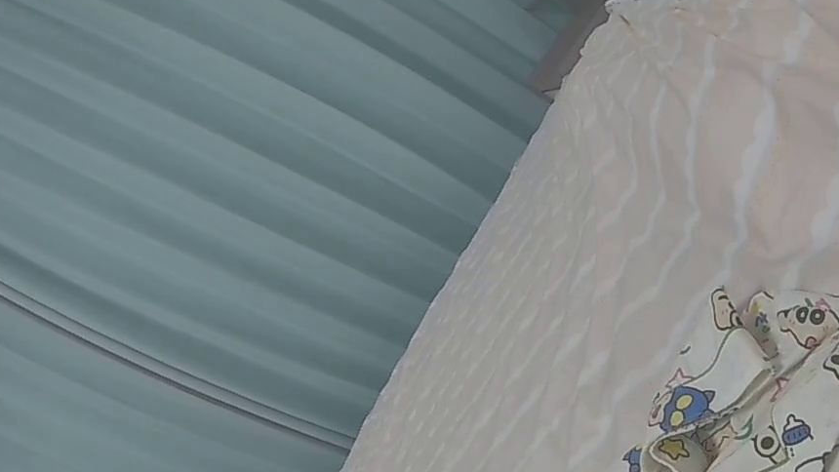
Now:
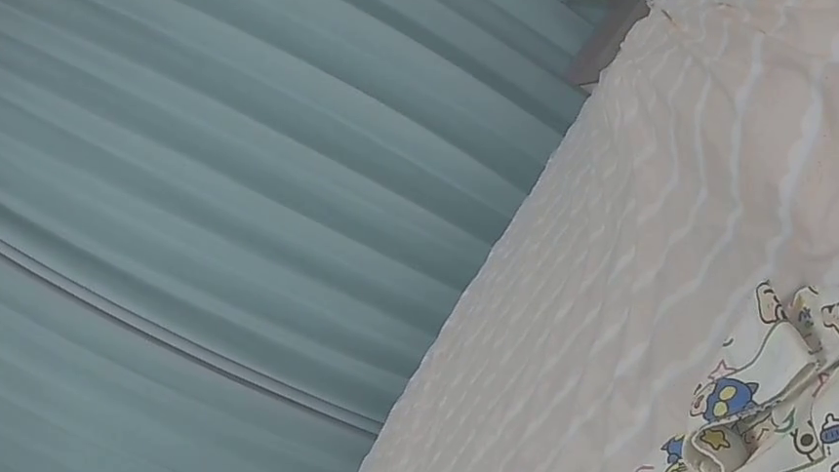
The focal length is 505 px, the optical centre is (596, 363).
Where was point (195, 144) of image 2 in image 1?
[158, 160]
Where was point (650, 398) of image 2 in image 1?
[611, 407]
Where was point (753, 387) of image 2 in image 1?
[709, 395]
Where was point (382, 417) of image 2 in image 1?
[354, 432]
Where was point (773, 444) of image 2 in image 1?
[733, 450]
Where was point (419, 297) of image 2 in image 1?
[389, 310]
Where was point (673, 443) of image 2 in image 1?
[633, 453]
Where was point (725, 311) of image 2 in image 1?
[683, 318]
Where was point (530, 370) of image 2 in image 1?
[496, 380]
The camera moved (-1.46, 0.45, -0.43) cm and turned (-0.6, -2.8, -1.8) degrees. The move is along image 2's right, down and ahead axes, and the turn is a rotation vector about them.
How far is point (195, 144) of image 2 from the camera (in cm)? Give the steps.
Match in image 1: (158, 160)
Lens distortion: too large to triangulate
Estimated depth ≈ 117.8 cm
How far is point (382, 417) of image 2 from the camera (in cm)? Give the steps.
Match in image 1: (354, 432)
Lens distortion: too large to triangulate
Estimated depth ≈ 178.6 cm
